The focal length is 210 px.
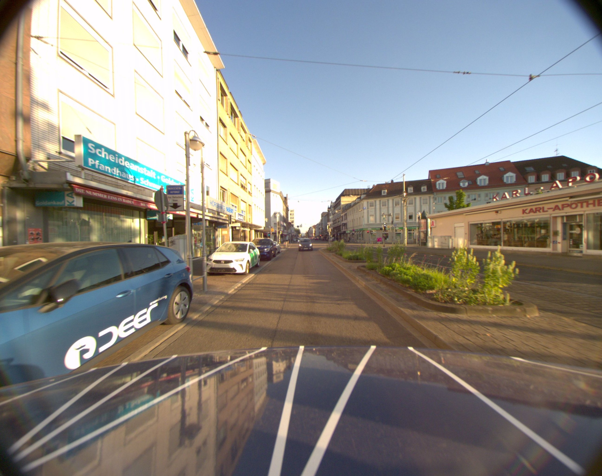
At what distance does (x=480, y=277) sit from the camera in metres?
4.79

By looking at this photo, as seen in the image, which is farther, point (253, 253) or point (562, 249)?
point (562, 249)

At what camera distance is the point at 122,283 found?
2844 millimetres

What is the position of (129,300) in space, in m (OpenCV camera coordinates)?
(-2.33, 0.81, 2.85)

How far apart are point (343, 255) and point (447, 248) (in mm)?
15148

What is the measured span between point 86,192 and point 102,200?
2.15ft

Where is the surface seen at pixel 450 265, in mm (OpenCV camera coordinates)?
(3726, 628, 5299)

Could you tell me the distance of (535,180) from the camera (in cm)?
4083

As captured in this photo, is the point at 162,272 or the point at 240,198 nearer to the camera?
the point at 162,272

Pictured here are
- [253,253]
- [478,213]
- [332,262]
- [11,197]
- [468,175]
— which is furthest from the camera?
[468,175]

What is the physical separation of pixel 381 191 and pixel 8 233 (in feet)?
186

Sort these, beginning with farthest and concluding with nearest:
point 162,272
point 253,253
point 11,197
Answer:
point 253,253 → point 11,197 → point 162,272

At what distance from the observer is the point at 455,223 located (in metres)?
21.9

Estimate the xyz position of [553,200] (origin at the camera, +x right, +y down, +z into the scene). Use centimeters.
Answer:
(1571, -247, 1321)

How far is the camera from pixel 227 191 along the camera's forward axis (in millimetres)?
21010

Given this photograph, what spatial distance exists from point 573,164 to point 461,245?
4417 centimetres

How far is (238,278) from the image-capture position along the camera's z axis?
30.5 feet

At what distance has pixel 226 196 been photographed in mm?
21012

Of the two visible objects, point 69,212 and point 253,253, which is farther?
point 253,253

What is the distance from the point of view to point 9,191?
5.13 m

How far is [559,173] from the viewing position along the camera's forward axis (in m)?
39.5

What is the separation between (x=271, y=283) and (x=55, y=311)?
6316 millimetres

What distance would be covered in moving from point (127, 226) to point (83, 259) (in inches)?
325
